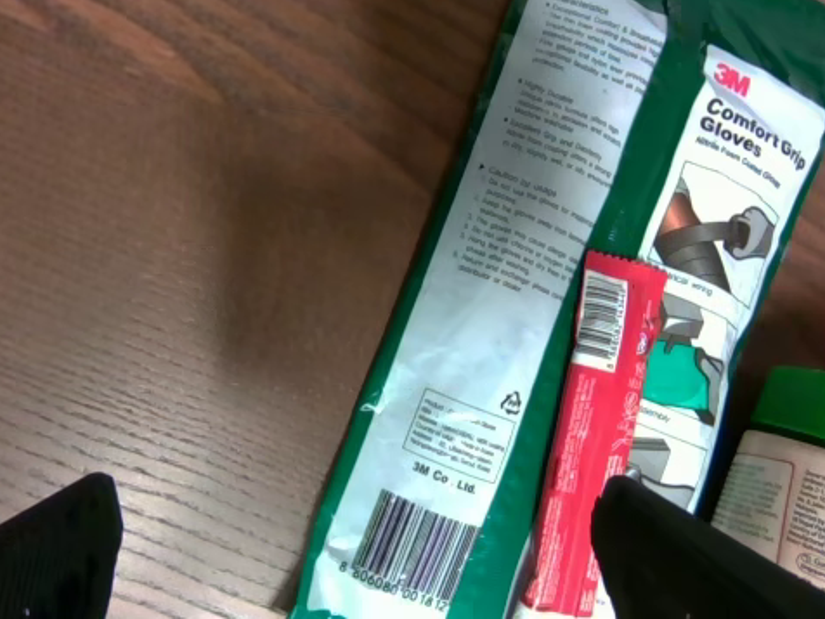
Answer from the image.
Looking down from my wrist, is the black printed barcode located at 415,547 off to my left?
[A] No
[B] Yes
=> [A] No
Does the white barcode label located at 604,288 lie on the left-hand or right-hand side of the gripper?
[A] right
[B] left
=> [A] right
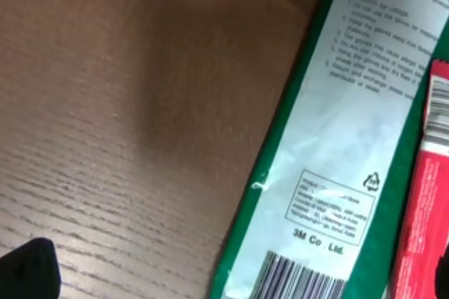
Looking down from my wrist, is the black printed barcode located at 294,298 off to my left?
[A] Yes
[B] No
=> [B] No
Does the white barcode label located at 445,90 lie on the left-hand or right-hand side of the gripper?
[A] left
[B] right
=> [B] right
